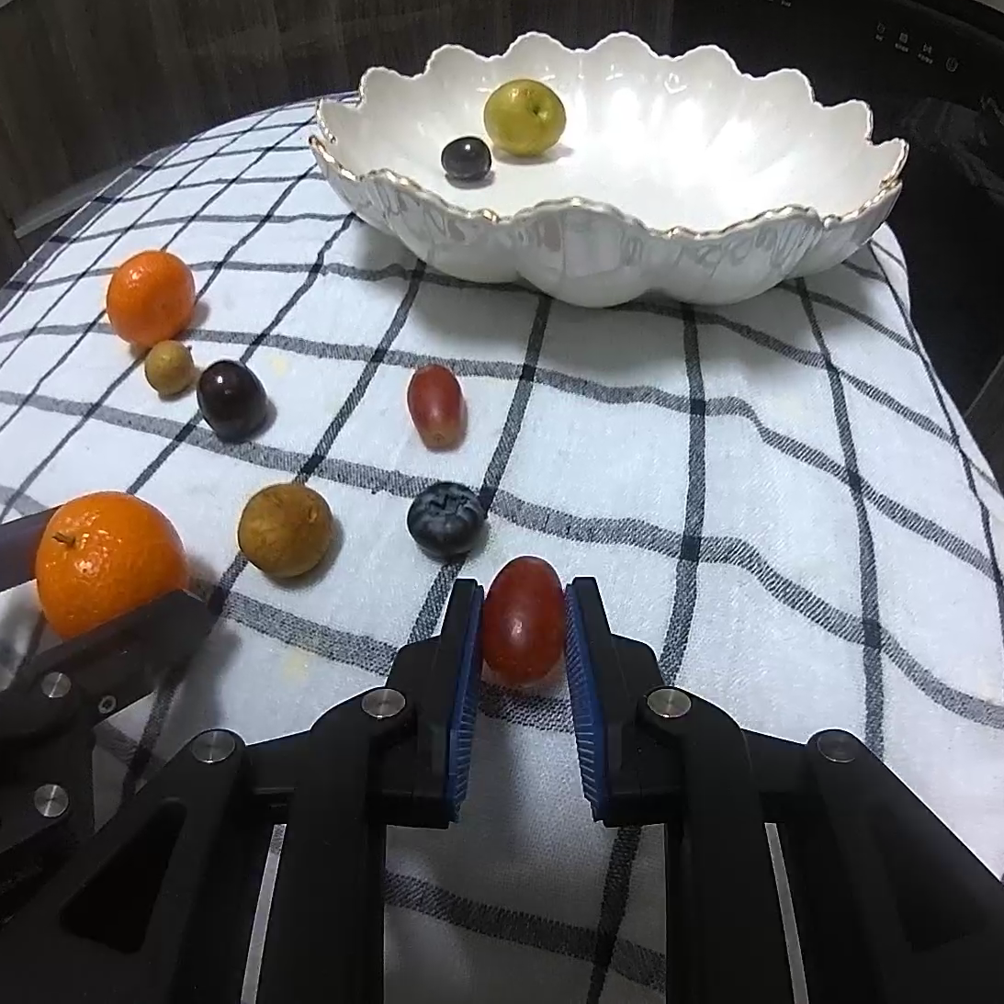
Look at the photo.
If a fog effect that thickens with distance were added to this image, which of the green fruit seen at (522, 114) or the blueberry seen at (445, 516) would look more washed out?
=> the green fruit
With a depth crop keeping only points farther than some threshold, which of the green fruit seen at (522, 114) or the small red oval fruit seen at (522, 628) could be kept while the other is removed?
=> the green fruit
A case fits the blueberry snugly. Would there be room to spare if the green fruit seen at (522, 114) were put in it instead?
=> no
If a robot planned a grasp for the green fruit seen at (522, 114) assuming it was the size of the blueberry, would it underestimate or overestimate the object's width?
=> underestimate
